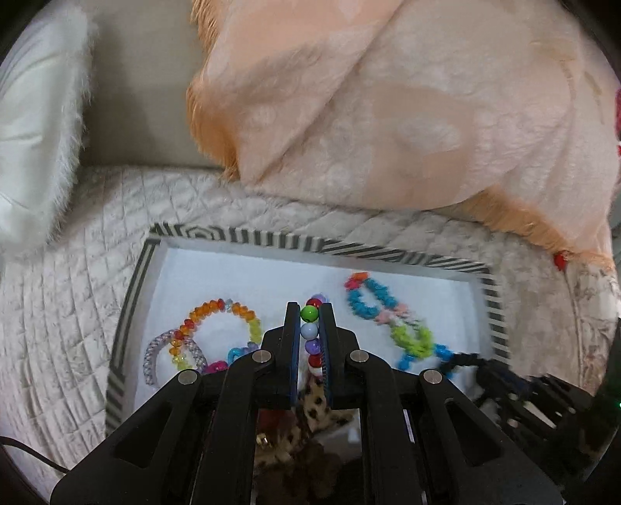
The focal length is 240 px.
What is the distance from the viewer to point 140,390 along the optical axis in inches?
5.37

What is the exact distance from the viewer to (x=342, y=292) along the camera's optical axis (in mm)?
202

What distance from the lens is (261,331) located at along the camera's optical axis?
17.8 centimetres

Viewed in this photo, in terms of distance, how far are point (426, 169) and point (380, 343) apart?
0.167m

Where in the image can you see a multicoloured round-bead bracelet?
(309, 313)

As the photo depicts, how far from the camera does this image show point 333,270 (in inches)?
8.32

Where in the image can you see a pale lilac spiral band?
[155, 350]

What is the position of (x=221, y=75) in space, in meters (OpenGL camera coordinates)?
(-0.065, 0.137, -0.137)

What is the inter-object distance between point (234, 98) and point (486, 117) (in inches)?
8.90

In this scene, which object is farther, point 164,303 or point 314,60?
point 164,303

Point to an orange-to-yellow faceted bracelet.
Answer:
(221, 306)

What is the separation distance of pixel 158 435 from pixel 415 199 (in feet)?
0.888

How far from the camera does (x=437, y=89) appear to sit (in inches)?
5.93

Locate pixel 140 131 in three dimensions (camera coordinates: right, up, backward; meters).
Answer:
(-0.231, 0.171, -0.240)

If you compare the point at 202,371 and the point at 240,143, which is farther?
the point at 240,143

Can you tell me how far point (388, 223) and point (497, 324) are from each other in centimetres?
16.3

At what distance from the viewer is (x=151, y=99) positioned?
0.204m

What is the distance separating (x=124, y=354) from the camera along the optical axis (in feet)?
0.432

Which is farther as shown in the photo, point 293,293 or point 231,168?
point 231,168

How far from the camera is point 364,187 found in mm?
233
